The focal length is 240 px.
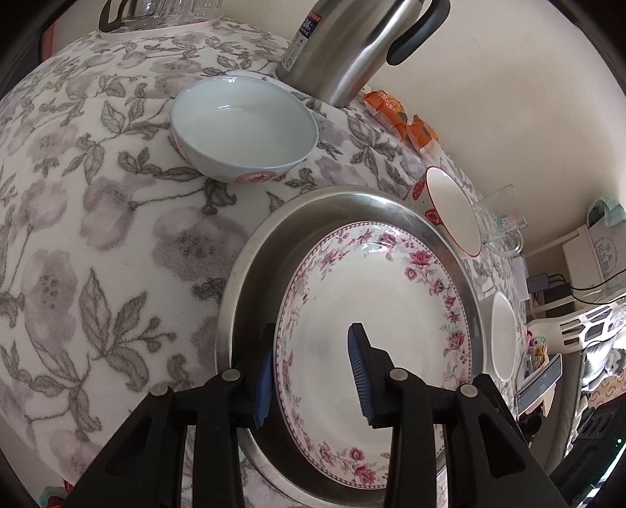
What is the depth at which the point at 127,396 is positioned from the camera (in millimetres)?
101

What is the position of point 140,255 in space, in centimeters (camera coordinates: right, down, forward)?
(-11.6, -0.9, 13.2)

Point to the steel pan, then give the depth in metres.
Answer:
(250, 274), 0.108 metres

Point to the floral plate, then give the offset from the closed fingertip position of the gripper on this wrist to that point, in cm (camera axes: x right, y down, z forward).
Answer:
[376, 321], offset (4.7, 0.4, 3.9)

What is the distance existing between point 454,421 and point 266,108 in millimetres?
244

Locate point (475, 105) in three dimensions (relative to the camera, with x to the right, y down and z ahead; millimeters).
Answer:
(354, -353, 336)

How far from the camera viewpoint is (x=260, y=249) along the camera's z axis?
0.371 feet

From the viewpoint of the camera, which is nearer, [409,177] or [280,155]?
[280,155]

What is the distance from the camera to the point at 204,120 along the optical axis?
0.495 feet

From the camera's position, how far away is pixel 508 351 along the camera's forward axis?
233 mm

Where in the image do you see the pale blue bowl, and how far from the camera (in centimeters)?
(243,129), 17.1 centimeters

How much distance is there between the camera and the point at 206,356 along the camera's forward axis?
13.6 cm

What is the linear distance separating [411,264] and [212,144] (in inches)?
7.26

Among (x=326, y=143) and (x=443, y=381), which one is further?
(x=326, y=143)

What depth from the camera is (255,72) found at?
22.9 centimetres

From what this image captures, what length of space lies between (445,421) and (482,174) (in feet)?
2.092

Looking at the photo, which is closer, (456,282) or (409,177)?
(456,282)

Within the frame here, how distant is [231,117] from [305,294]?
0.526ft

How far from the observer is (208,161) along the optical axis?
122 millimetres

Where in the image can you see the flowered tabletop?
(78, 219)

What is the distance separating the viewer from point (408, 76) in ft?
1.143
